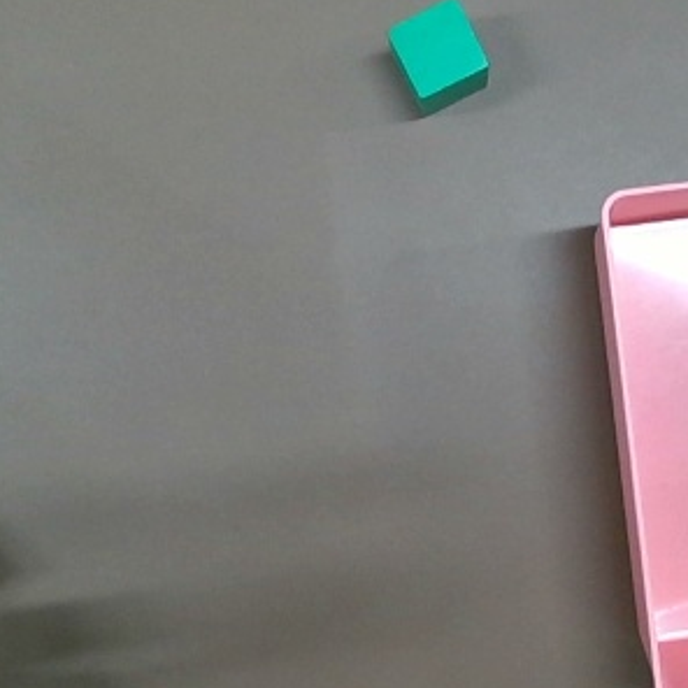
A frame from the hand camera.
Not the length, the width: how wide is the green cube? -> 5.1 cm.
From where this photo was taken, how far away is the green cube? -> 56.9 cm.
